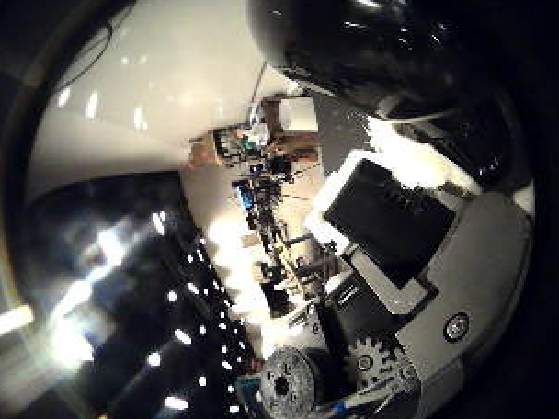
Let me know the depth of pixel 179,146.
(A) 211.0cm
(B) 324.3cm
A
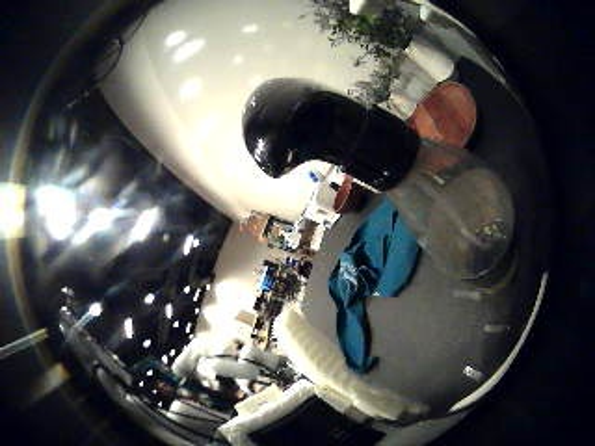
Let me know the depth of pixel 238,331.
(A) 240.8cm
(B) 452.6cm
B
